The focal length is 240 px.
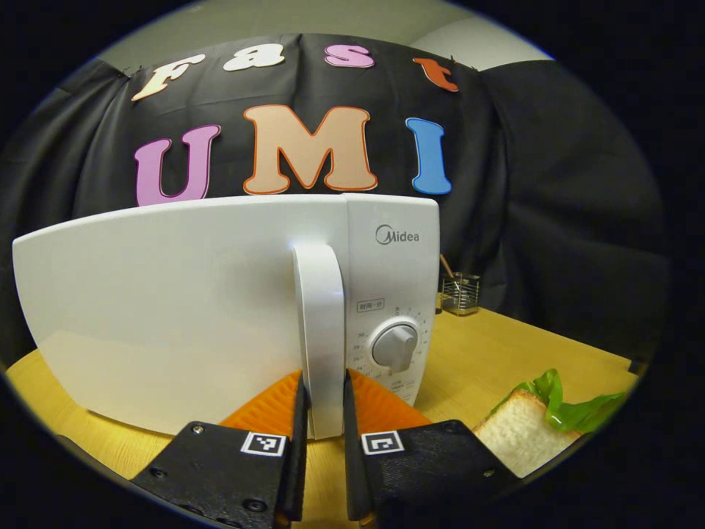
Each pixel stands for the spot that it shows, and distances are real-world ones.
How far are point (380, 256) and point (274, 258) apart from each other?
0.062 meters

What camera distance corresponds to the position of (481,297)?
2.672 ft

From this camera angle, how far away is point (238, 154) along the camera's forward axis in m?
0.471

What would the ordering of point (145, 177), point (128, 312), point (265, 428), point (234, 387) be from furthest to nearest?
point (145, 177)
point (234, 387)
point (128, 312)
point (265, 428)

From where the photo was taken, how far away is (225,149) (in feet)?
1.511

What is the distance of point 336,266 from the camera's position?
108 mm

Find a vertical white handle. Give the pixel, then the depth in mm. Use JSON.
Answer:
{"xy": [320, 322], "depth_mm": 101}

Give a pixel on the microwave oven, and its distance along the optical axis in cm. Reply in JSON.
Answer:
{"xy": [176, 308], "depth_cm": 10.1}

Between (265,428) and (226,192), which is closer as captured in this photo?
(265,428)

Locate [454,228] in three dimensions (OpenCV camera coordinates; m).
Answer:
(0.323, -0.125, 0.678)

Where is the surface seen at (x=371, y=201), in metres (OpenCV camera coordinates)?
(0.012, -0.042, 0.134)

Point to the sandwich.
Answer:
(535, 427)

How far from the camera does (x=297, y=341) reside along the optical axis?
128 mm

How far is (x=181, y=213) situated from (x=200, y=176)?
1.672 ft

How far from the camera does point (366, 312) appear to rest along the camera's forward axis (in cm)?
14.2

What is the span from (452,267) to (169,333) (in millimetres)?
756

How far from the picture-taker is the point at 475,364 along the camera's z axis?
0.993ft

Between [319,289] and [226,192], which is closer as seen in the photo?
[319,289]

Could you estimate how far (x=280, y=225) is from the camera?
11.6 centimetres

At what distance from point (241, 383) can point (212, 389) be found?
0.072 feet
